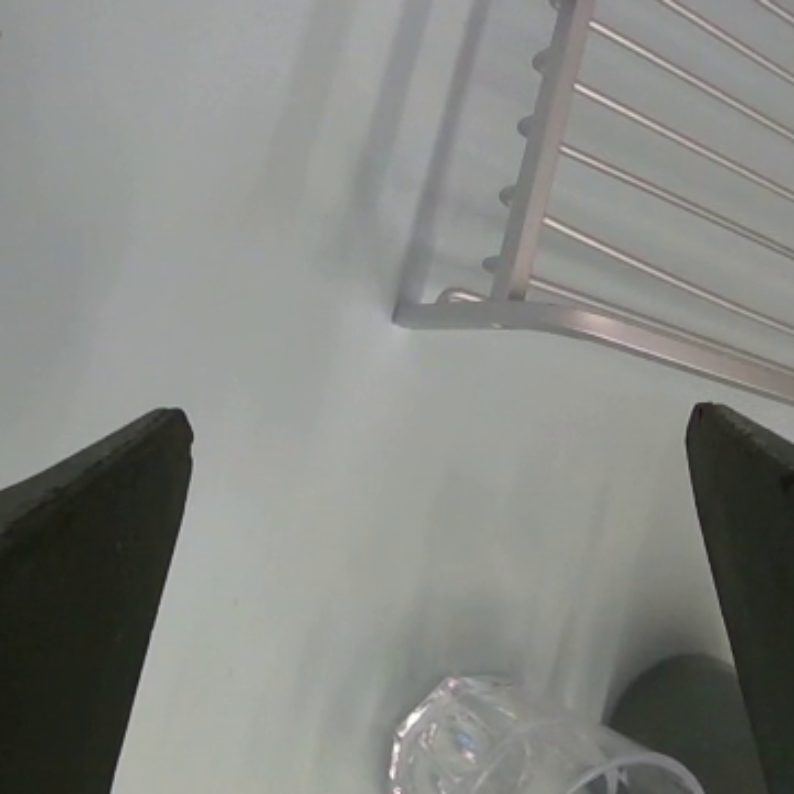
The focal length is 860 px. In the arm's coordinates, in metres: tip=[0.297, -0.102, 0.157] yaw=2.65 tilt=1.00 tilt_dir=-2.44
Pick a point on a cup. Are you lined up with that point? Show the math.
Cup: at (495, 766)
Going straight down, the gripper lands at: (214, 384)
Gap right in the picture ~ 0.082 m
Gap up in the picture ~ -0.128 m
Picture right, in the arm's axes = (cos(yaw), sin(yaw)) = (cos(2.65), sin(2.65)) = (-0.882, 0.472)
Picture up, in the arm's axes = (-sin(yaw), cos(yaw)) = (-0.472, -0.882)
Move = gap right * picture right + gap up * picture up = 0.082 * (-0.882, 0.472) + (-0.128) * (-0.472, -0.882) = (-0.012, 0.152) m
Goal = tip + move = (0.297, -0.102) + (-0.012, 0.152) = (0.285, 0.050) m
Distance to move = sqrt((-0.012)**2 + 0.152**2) = 0.152 m
Lined up (within 0.02 m)? 0.152 >= 0.02, so no
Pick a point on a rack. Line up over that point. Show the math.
Rack: at (788, 163)
Going straight down, the gripper lands at: (214, 384)
Gap right in the picture ~ 0.276 m
Gap up in the picture ~ 0.098 m
Picture right, in the arm's axes = (cos(yaw), sin(yaw)) = (cos(2.65), sin(2.65)) = (-0.882, 0.472)
Picture up, in the arm's axes = (-sin(yaw), cos(yaw)) = (-0.472, -0.882)
Move = gap right * picture right + gap up * picture up = 0.276 * (-0.882, 0.472) + 0.098 * (-0.472, -0.882) = (-0.290, 0.044) m
Goal = tip + move = (0.297, -0.102) + (-0.290, 0.044) = (0.007, -0.058) m
Distance to move = sqrt((-0.290)**2 + 0.044**2) = 0.293 m
Already lined up (within 0.02 m)? 0.293 >= 0.02, so no
